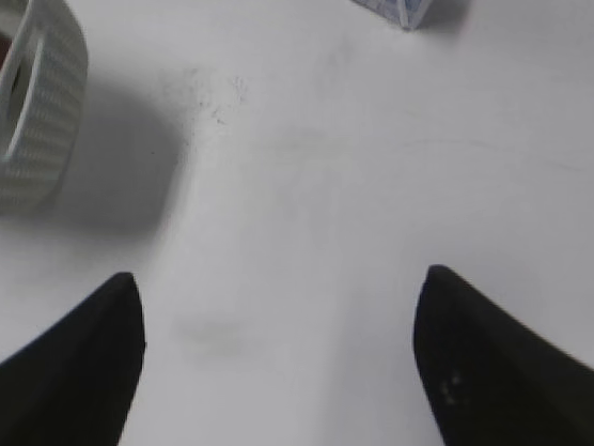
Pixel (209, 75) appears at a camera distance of 0.382 meters.
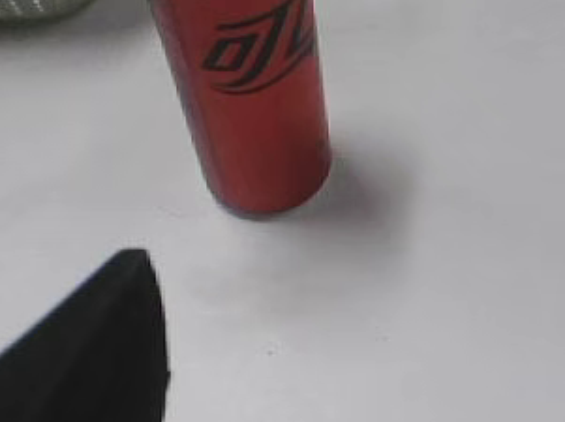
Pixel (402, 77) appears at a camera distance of 0.423 meters.
